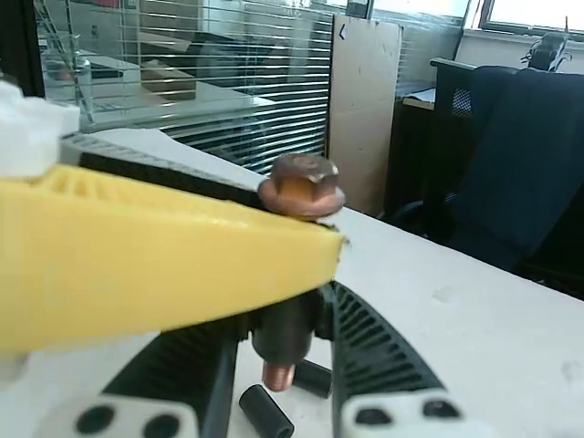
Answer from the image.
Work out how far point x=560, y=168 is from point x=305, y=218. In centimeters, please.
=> About 60.0 cm
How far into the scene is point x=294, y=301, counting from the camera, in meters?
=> About 0.116 m
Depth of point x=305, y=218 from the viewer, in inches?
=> About 4.2 in
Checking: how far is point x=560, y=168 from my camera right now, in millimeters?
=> About 579 mm
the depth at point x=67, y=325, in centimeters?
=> About 5.8 cm
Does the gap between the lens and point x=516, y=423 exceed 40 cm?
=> No
